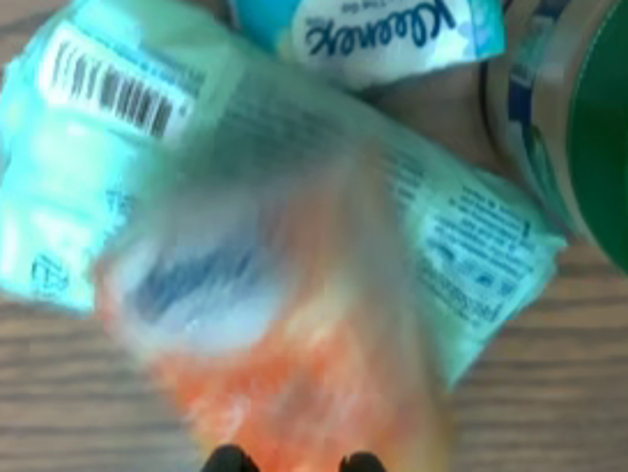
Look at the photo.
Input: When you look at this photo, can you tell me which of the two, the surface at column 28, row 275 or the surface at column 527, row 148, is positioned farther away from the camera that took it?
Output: the surface at column 28, row 275
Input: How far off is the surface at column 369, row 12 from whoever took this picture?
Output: approximately 5.8 inches
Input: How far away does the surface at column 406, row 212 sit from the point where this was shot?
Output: approximately 6.0 inches
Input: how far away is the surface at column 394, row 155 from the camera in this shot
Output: approximately 5.9 inches
